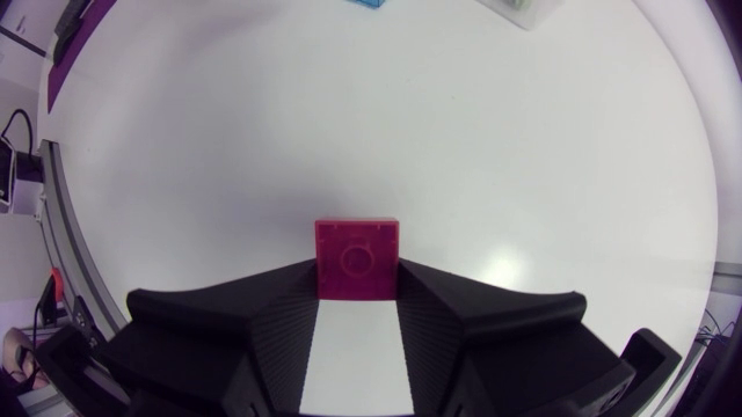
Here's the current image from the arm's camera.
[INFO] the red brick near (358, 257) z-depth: 9.5 cm
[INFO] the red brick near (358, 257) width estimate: 3.1 cm
